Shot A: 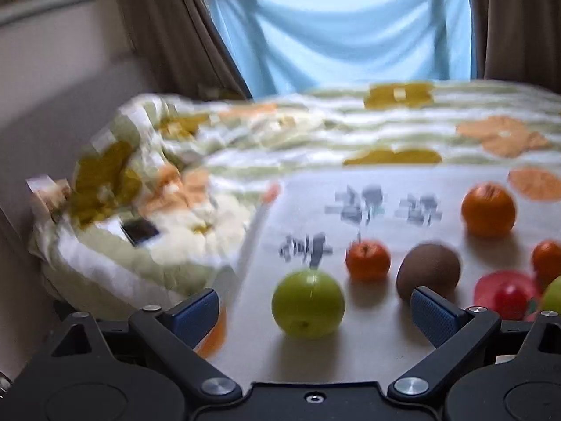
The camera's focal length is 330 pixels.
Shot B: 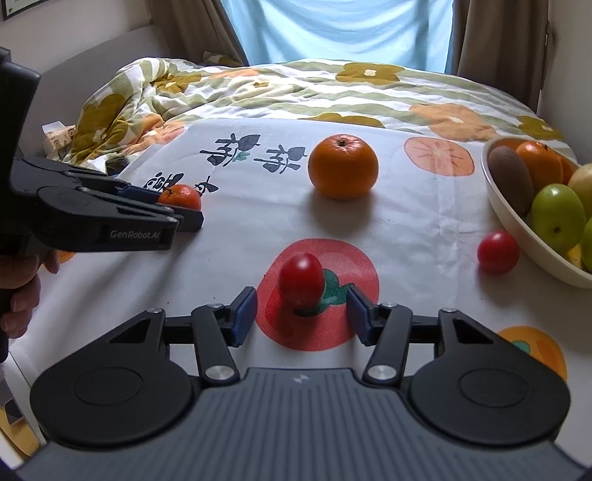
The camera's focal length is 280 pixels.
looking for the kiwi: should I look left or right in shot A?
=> right
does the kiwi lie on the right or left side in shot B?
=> right
